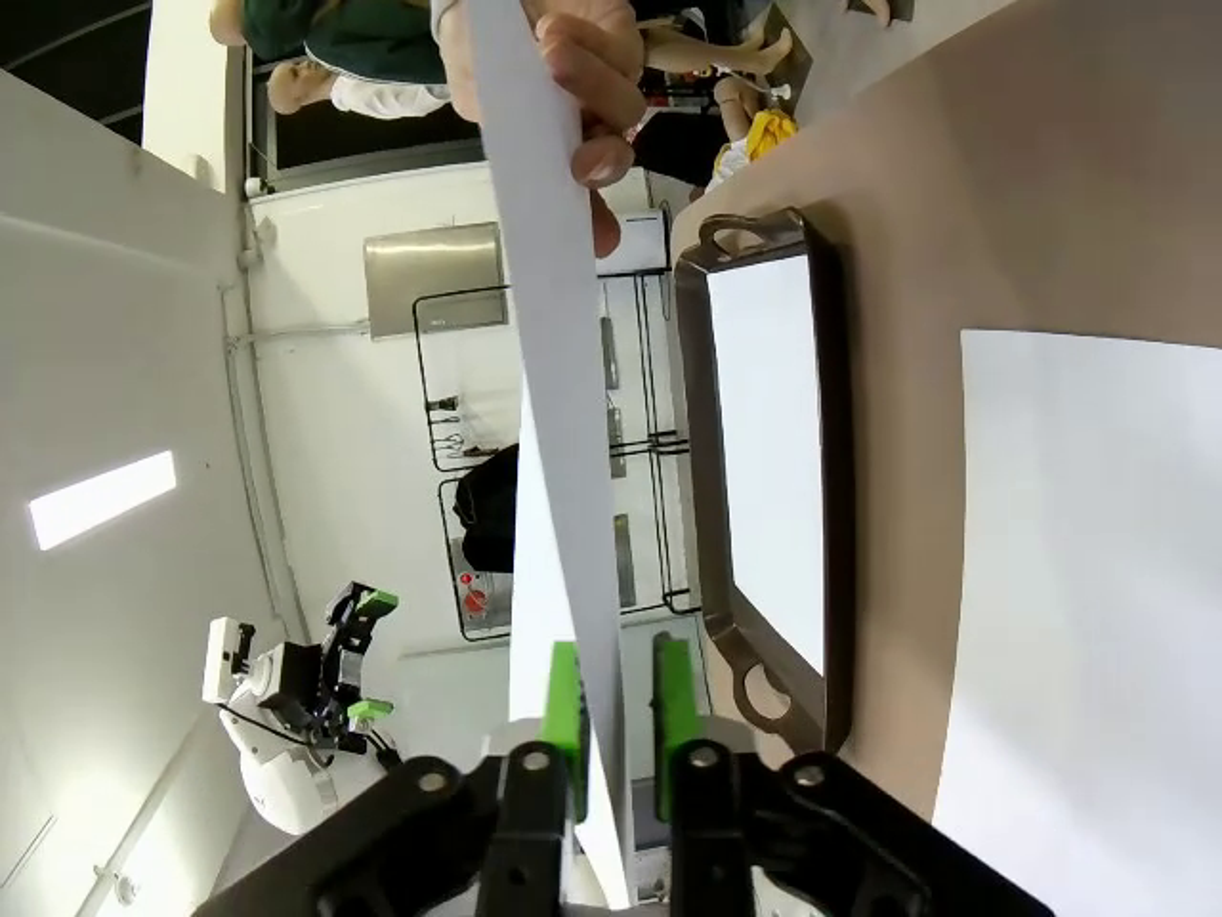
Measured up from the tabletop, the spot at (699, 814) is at 0.188 meters.
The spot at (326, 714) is 0.397 meters above the tabletop.
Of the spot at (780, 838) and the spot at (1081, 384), the spot at (1081, 384) is lower.
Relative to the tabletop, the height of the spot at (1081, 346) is 0.000 meters.
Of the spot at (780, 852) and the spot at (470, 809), the spot at (780, 852) is lower.
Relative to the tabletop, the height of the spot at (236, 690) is 0.487 meters.
